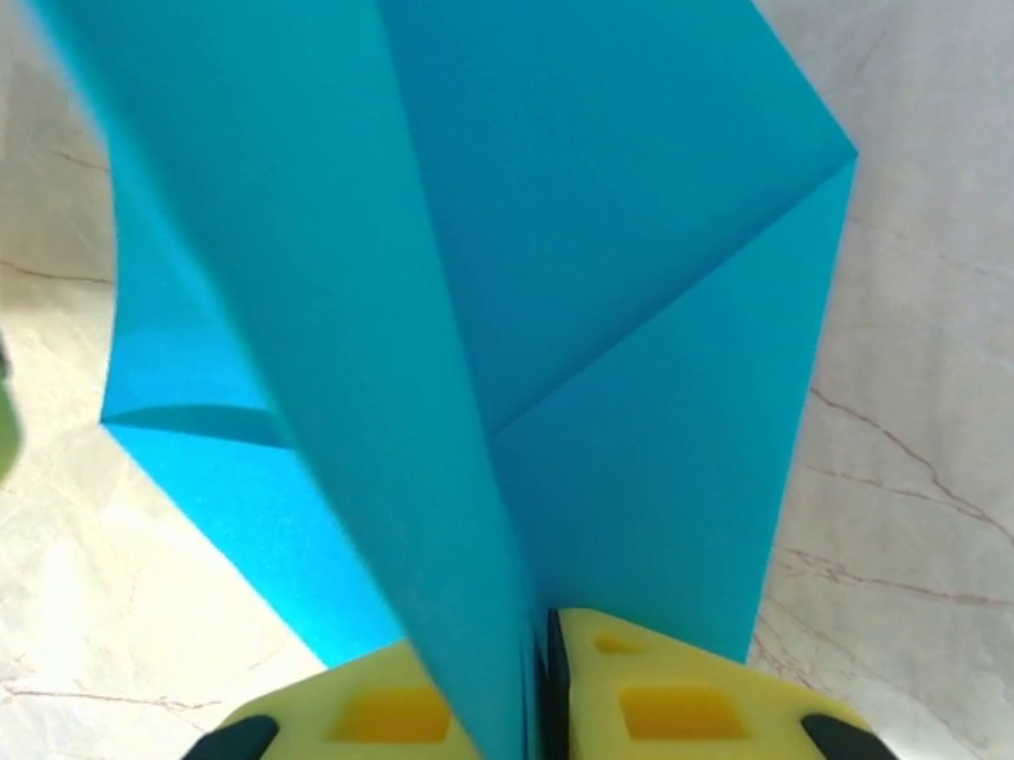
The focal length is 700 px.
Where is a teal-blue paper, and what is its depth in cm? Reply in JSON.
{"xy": [482, 228], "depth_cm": 7.5}
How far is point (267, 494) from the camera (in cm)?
9.3
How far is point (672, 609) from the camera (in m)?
0.086
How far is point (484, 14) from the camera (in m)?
0.068
